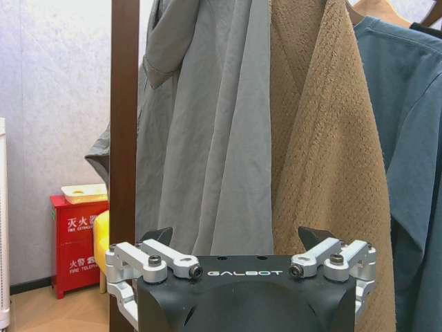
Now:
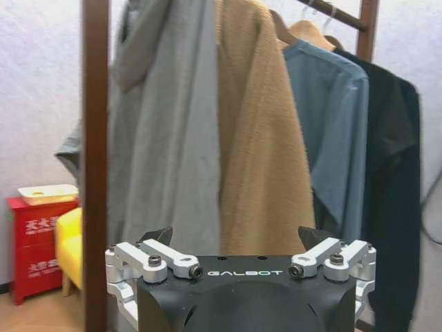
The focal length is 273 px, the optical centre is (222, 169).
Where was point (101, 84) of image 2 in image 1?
[133, 78]
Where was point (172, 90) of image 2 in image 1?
[211, 81]
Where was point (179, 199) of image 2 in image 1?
[220, 218]
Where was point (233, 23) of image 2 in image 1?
out of view
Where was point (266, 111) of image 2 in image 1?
[332, 103]
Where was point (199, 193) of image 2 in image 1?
[247, 212]
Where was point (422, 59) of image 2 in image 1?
out of view
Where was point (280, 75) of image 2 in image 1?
[352, 57]
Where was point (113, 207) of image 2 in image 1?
[144, 215]
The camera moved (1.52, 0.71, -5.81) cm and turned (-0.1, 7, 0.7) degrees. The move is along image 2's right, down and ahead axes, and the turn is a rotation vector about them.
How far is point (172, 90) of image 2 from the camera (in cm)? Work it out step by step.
Same point in image 1: (211, 81)
Lens distortion: small
With the camera's turn undone = (211, 81) rotated by (0.1, -7, -0.7) degrees = (176, 80)
Disparity in y = 80 - 90 = -10 px
Pixels from centre = 80 - 169 = -89 px
Depth = (focal length * move down - pixels from centre * move ahead) / disparity = (273 * 0.71 - (-89) * (-5.81)) / (-10) = (193.83 - 517.09) / (-10) = -323.26 / (-10) = 32.3 cm
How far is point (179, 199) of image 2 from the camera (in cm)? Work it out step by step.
Same point in image 1: (220, 218)
Lens distortion: small
With the camera's turn undone = (220, 218) rotated by (0.1, -7, -0.7) degrees = (187, 218)
Disparity in y = 218 - 199 = 19 px
Pixels from centre = 218 - 169 = 49 px
Depth = (focal length * move down - pixels from centre * move ahead) / disparity = (273 * 0.71 - 49 * (-5.81)) / 19 = (193.83 - (-284.69)) / 19 = 478.52 / 19 = 25.2 cm
